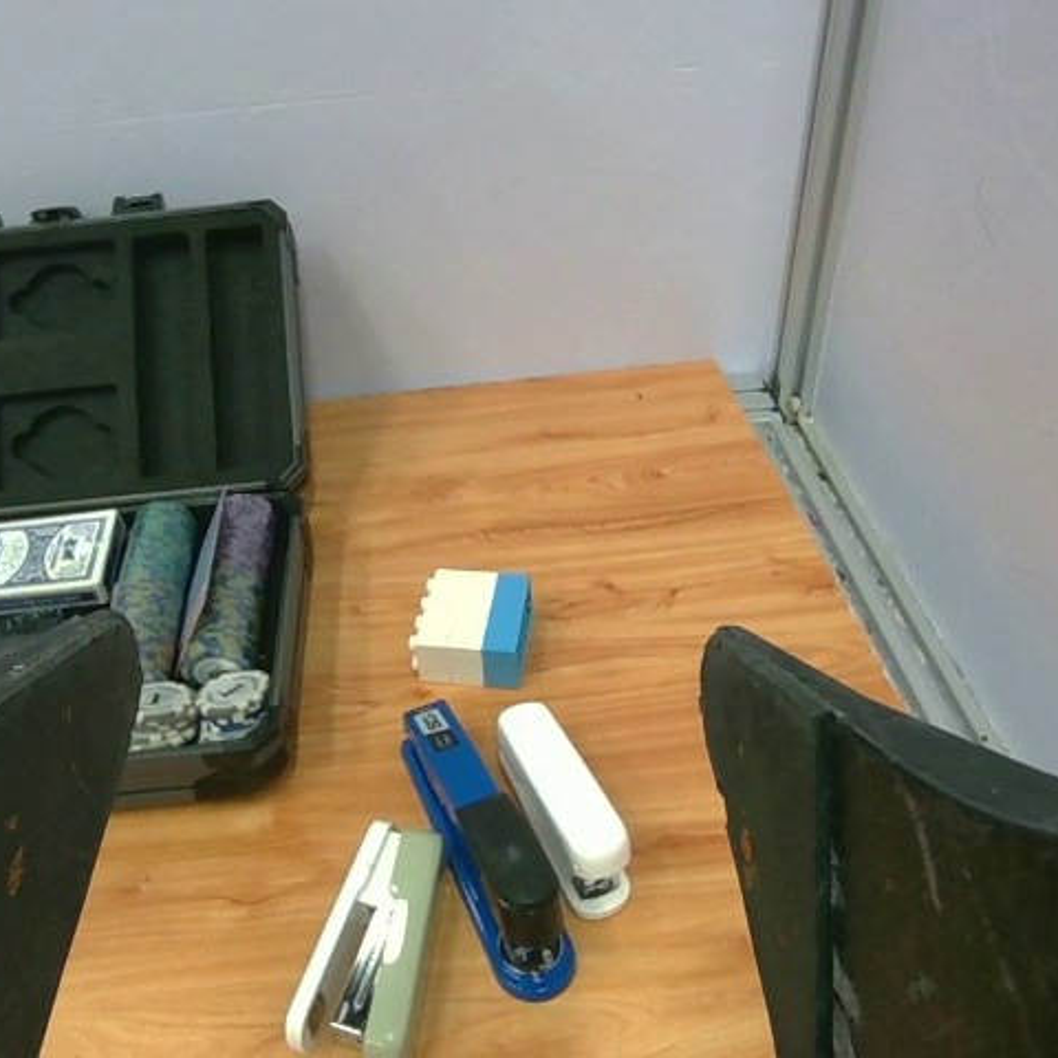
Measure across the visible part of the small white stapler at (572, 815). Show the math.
True size ≈ 10.5 cm
Opposite edges: (518, 705), (618, 909)
Size in the image = √((618 − 518)² + (909 − 705)²) = 227 px
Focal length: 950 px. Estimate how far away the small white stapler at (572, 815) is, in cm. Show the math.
Distance = focal length × true size ÷ size in the image = 950 × 10.5 ÷ 227 = 43.9 cm
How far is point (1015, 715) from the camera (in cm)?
51.2
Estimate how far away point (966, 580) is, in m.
0.56
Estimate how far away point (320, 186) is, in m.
0.70
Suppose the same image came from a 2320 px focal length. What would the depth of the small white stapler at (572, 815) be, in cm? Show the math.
Distance = focal length × true size ÷ size in the image = 2320 × 10.5 ÷ 227 = 107.3 cm
